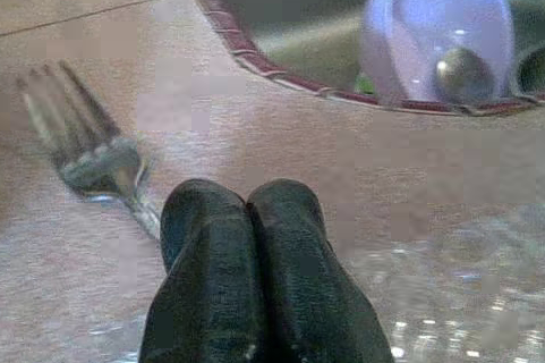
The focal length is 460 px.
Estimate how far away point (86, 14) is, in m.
0.222
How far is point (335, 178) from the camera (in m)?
0.129
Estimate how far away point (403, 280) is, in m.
0.105
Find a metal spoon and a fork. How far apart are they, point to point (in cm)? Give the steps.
Metal spoon: at (465, 79), depth ≈ 37.1 cm
Fork: at (98, 161), depth ≈ 14.1 cm
Difference in the image plane ≈ 25.2 cm
Depth difference = 37.1 - 14.1 = 23.0 cm
Total distance = √(difference in the image plane² + depth difference²) = √(25.2² + 23.0²) = 34.1 cm
